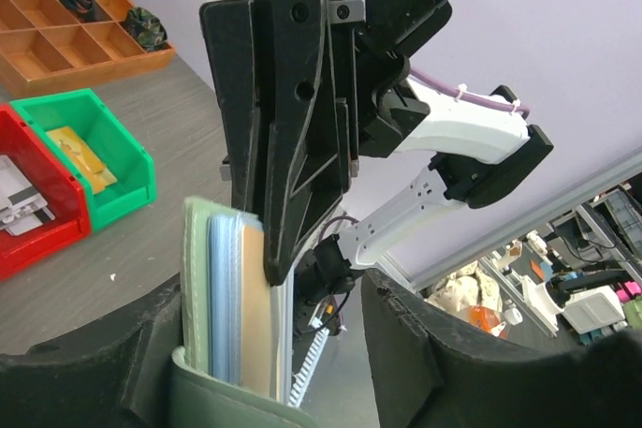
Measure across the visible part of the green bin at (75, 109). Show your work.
Actual size ≈ 18.7 cm
Edge pixels: (56, 94), (133, 211)
Size in the image = √((133 − 56)² + (211 − 94)²) = 140 px
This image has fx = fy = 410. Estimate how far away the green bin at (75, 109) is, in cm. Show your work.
Distance = focal length × actual size / size in the image = 410 × 18.7 / 140 = 54.8 cm
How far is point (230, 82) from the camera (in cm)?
17.8
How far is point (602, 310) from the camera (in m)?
4.137
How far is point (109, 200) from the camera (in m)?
0.591
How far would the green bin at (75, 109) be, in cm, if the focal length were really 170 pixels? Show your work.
Distance = focal length × actual size / size in the image = 170 × 18.7 / 140 = 22.7 cm
